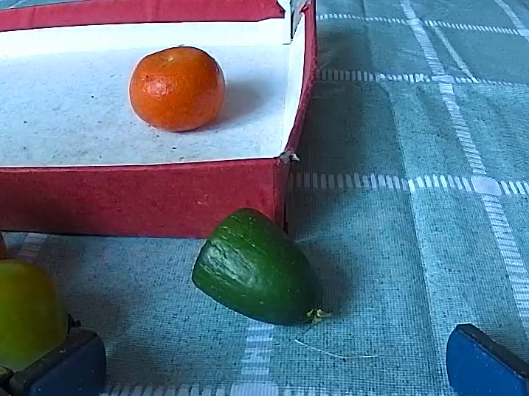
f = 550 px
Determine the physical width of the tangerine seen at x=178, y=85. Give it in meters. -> 0.045
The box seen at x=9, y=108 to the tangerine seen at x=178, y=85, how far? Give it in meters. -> 0.114
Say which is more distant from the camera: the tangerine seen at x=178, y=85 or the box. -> box
